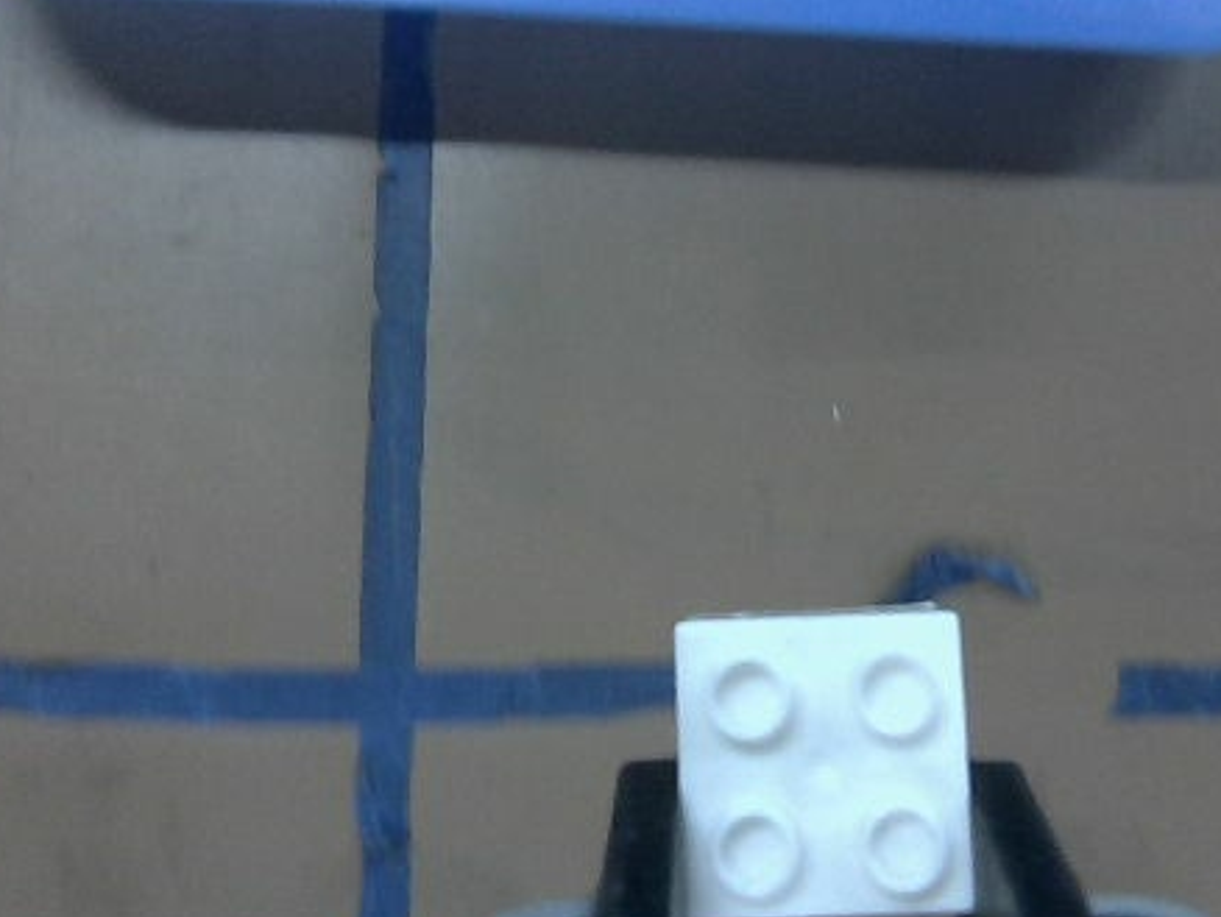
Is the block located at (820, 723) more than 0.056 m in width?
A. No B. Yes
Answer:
A
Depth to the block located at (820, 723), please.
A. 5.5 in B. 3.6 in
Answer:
A
